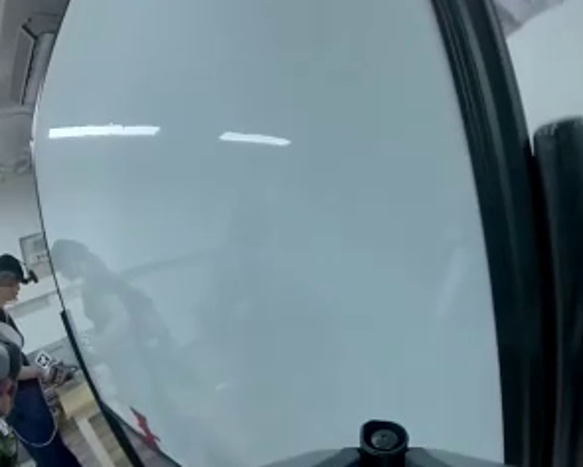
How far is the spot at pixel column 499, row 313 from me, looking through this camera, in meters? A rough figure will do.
0.09 meters.
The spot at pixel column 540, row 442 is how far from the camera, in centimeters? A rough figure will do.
7 centimeters.
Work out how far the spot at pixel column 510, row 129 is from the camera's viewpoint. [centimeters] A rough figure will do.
8 centimeters.
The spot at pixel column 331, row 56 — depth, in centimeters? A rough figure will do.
13 centimeters.
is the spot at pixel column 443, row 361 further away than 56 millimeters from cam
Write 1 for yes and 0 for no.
1
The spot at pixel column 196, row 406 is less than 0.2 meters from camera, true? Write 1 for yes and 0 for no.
0
